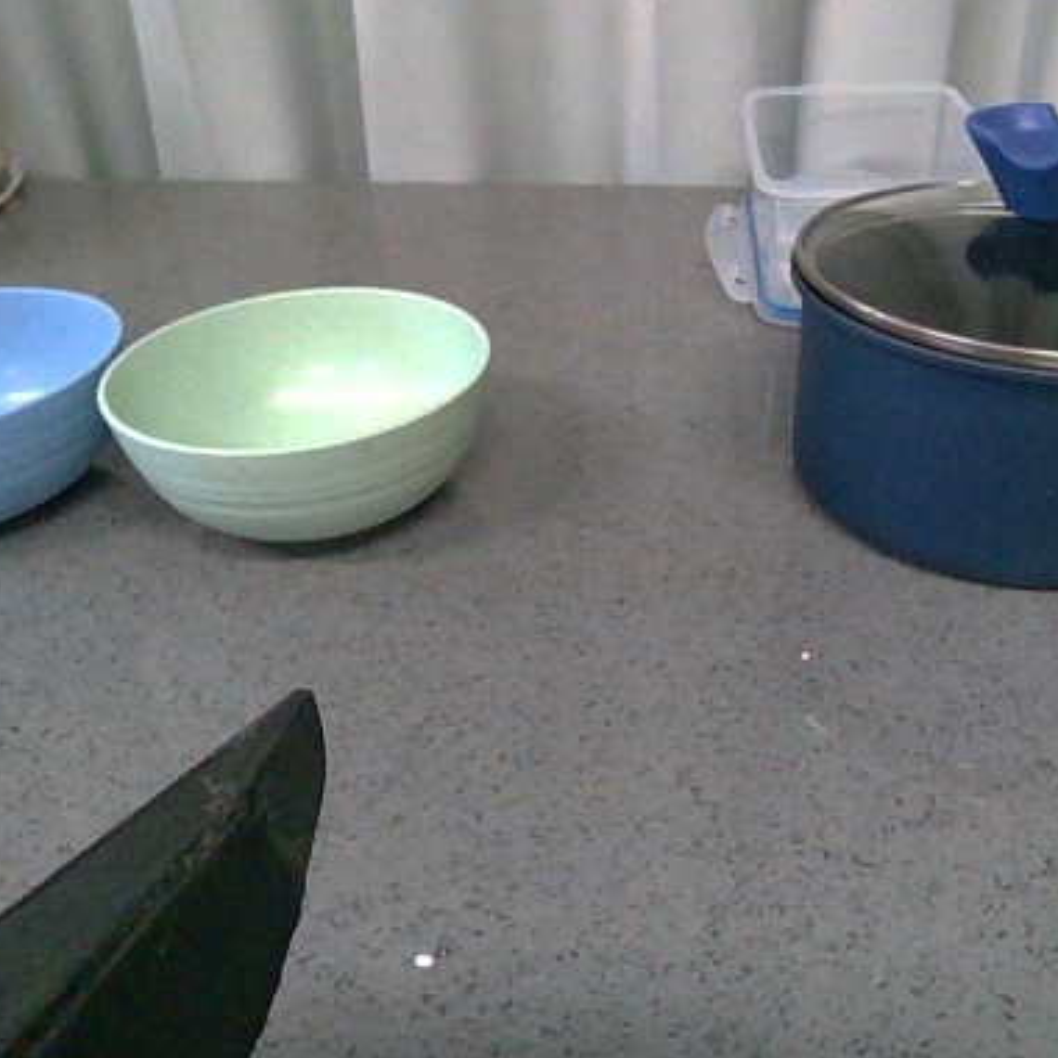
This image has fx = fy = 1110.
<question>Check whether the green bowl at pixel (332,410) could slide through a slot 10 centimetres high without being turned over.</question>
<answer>yep</answer>
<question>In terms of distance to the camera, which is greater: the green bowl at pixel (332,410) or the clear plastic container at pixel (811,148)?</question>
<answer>the clear plastic container</answer>
